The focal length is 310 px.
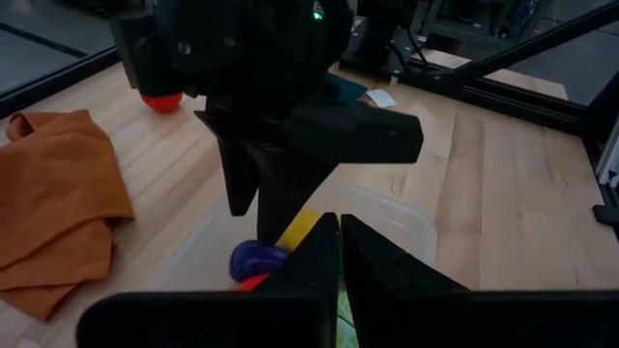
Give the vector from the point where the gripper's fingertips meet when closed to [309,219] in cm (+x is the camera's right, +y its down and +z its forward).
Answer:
(-1.2, 1.8, 16.5)

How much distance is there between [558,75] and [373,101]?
9.750ft

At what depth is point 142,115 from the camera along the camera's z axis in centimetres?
41.9

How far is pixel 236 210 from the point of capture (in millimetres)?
232

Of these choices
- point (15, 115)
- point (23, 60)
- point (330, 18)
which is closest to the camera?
point (330, 18)

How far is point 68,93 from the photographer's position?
1.433 feet

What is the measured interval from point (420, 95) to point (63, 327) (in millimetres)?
545

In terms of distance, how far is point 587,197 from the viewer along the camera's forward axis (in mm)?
403

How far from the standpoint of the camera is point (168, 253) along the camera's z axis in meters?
0.286

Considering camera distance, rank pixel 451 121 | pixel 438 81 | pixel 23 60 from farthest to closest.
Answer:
pixel 23 60, pixel 438 81, pixel 451 121

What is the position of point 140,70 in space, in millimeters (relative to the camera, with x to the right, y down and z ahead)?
(-70, -44, 128)

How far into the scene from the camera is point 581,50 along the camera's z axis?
10.069ft

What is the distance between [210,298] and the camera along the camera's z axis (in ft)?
0.115

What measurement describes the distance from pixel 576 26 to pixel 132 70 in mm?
536

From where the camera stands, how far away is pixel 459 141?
0.455 meters

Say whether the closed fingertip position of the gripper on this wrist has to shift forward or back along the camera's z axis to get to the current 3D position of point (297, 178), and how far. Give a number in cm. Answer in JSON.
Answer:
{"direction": "forward", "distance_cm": 7.2}

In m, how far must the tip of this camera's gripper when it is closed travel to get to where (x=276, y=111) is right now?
0.079

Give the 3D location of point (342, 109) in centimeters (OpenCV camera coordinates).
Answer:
(1.2, -2.6, 12.1)

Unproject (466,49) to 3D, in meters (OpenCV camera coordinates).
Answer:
(1.226, -1.007, 2.453)

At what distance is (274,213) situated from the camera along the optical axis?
0.617 feet

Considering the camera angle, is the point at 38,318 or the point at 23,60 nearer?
the point at 38,318

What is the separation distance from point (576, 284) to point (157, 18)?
41.3 centimetres

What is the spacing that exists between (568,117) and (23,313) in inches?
28.42

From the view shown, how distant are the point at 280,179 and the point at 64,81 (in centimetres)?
45.3

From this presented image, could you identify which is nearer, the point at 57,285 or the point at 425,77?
the point at 57,285

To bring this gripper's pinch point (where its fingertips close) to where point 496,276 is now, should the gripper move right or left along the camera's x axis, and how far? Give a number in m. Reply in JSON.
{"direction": "right", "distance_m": 0.172}

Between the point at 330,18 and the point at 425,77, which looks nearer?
the point at 330,18
